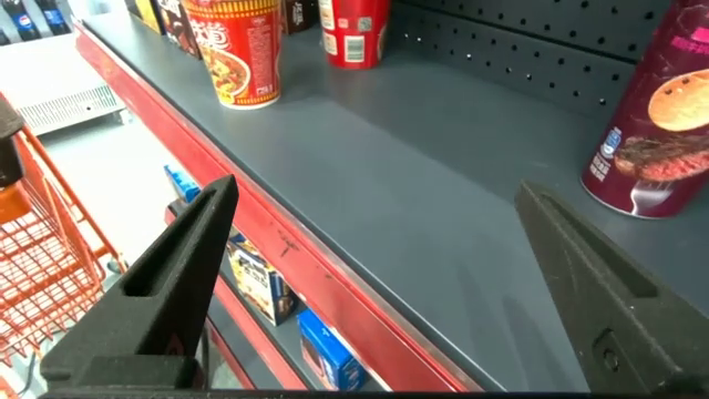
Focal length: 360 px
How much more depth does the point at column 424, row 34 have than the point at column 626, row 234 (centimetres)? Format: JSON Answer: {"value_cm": 20.6}
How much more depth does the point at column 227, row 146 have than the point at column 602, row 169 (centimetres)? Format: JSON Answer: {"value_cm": 6.6}
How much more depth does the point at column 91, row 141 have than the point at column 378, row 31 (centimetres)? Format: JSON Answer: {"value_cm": 126.8}
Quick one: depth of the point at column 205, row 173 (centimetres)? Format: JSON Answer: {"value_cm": 34.3}
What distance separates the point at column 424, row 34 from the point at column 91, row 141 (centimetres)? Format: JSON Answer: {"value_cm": 181.3}
